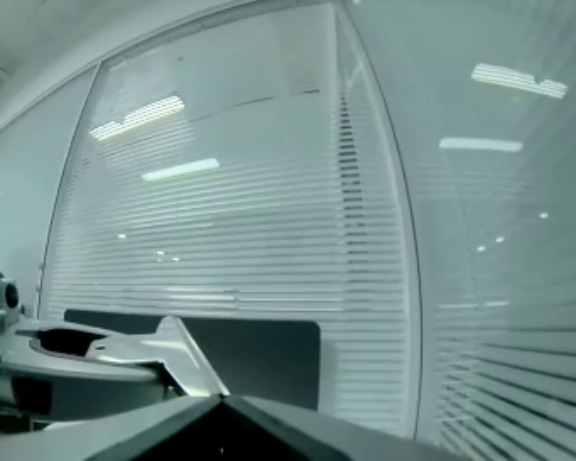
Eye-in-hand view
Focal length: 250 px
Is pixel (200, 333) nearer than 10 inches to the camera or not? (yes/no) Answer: No
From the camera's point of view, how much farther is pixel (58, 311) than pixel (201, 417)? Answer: From the viewpoint, pixel (58, 311) is farther than pixel (201, 417) by approximately 20.6 inches.
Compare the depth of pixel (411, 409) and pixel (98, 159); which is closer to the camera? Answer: In the comparison between pixel (411, 409) and pixel (98, 159), the closer to the camera is pixel (411, 409).
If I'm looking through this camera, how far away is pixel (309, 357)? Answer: Pixel (309, 357) is at a depth of 18.7 inches.
